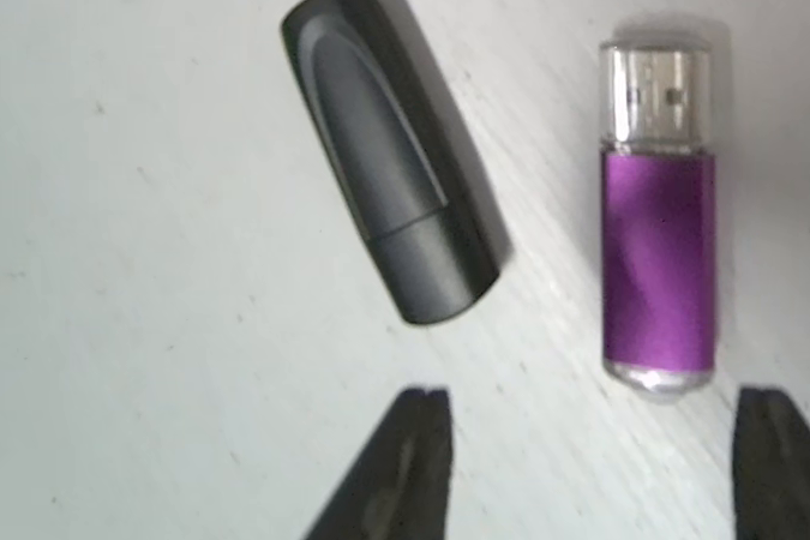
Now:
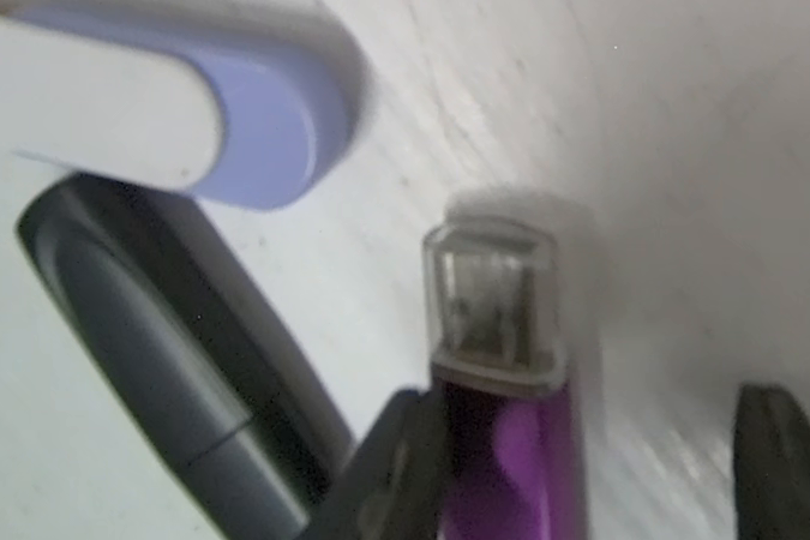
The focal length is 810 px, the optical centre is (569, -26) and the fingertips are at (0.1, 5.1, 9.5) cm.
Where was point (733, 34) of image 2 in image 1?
out of view
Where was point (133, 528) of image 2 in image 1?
[326, 322]
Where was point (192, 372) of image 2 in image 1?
[397, 164]
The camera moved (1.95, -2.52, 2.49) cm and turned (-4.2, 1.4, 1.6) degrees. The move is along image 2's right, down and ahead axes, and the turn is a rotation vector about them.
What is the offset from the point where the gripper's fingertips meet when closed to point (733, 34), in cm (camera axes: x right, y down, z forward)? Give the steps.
In image 1: out of view, so can't triangulate
Depth by eye ≈ 8.5 cm
Right of the camera = (x − centre x) × depth / focal length = (733 − 569) × 8.5 / 810 = 1.7 cm
Down from the camera = (y − centre y) × depth / focal length = (34 − (-26)) × 8.5 / 810 = 0.6 cm
From the fingertips = (right, down, depth) − fingertips = (1.7, 0.6, 8.5) − (0.1, 5.1, 9.5) = (1.6, -4.5, -1.0) cm
If I closed now, would that point be between the fingertips? no
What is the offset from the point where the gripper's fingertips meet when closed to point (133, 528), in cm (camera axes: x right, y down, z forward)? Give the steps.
In image 1: (326, 322)
Lens distortion: small
Corrected for the turn = (326, 322) rotated by (4.2, -1.4, -1.6) degrees = (320, 263)
Parallax in y = 263 − 528 = -265 px
Pixels from centre = 263 − (-26) = 289 px
Depth = (focal length × move down − pixels from centre × move ahead) / parallax = (810 × (-2.52) − 289 × 2.49) / (-265) = (-2041.2 − 719.61) / (-265) = -2760.81 / (-265) = 10.4 cm
Right of the camera ≈ -5.6 cm
Down from the camera ≈ 6.7 cm
From the fingertips = (right, down, depth) − fingertips = (-5.6, 6.7, 10.4) − (0.1, 5.1, 9.5) = (-5.7, 1.6, 0.9) cm
If I closed now, would that point be between the fingertips? no
